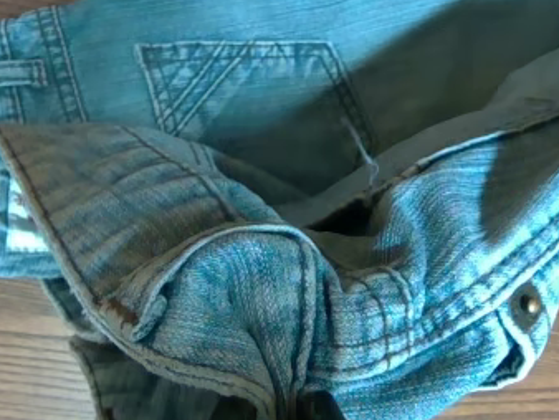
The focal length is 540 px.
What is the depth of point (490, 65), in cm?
29.6
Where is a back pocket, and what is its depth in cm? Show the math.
Position in the image: (255, 98)
Endpoints: (156, 117), (364, 117)
Size in the image = 364 - 156 = 208 px
Physical size: about 11.3 cm
Depth = focal length * physical size / size in the image = 540 * 11.3 / 208 = 29.3 cm
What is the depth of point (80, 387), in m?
0.360
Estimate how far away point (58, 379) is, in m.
0.356
